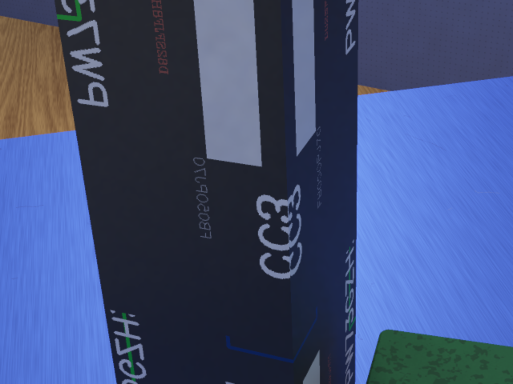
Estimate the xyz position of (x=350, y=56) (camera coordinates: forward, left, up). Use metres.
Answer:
(0.303, -0.031, 0.044)

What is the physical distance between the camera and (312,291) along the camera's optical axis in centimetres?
30.2

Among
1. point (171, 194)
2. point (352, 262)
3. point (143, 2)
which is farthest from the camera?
point (352, 262)

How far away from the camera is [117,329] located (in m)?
0.318

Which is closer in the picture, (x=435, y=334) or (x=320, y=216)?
(x=320, y=216)

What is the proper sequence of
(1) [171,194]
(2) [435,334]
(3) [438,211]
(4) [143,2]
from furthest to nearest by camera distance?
(3) [438,211]
(2) [435,334]
(1) [171,194]
(4) [143,2]

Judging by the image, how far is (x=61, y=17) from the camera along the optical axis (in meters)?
0.262

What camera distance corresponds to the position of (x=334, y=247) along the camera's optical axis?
32.0cm

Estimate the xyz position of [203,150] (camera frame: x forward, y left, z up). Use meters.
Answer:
(0.267, 0.015, 0.012)

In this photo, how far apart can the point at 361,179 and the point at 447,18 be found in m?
2.022

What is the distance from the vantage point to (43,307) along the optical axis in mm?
440

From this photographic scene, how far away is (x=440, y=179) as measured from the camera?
0.526m

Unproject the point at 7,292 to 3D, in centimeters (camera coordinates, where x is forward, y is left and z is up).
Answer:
(45.2, 12.0, -4.9)

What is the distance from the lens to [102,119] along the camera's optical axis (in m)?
0.275

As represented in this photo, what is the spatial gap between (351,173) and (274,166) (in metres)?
0.072

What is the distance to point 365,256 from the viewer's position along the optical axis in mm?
464

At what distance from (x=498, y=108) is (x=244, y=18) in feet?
1.291

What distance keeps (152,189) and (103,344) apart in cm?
15.4

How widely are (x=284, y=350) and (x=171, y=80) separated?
0.093m

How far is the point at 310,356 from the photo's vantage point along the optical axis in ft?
1.026

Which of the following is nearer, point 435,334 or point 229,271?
point 229,271

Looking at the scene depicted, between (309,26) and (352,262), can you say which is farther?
(352,262)

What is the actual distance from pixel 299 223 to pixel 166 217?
0.041 m
